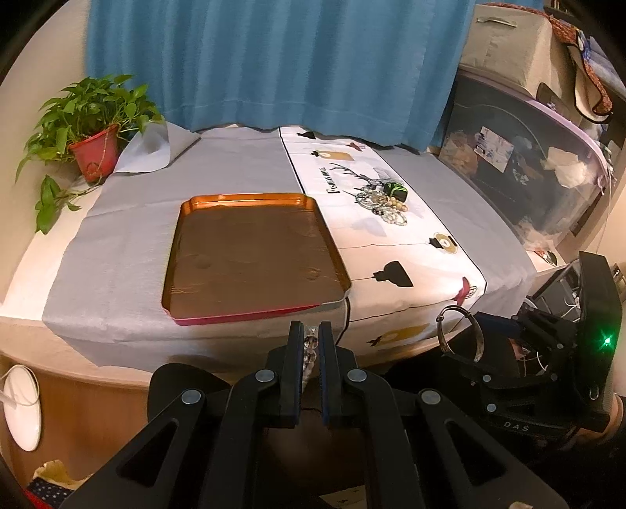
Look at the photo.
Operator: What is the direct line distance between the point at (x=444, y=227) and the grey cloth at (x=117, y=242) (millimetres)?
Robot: ~683 mm
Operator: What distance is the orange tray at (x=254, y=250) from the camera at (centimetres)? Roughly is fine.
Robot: ~36 cm
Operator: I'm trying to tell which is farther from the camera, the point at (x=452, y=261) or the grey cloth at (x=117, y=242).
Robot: The point at (x=452, y=261)
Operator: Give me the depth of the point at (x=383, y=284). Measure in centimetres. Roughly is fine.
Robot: ~35 cm
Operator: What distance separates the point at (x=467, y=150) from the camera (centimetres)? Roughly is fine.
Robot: ~70 cm
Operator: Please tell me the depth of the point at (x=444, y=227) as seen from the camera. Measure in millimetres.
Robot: ~504 mm
